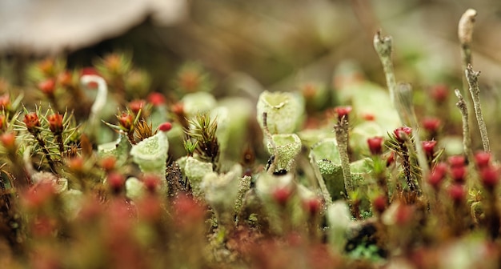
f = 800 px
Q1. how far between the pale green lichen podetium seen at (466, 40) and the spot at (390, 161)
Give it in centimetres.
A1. around 2.1 cm

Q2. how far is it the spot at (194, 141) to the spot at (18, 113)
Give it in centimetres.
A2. around 2.5 cm

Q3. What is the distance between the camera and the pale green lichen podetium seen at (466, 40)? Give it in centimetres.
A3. around 11.1 cm

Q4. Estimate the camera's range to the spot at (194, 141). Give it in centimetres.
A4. around 11.1 cm

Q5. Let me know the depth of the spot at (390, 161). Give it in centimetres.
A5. around 10.5 cm

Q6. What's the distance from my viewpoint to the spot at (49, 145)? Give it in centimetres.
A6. around 10.8 cm

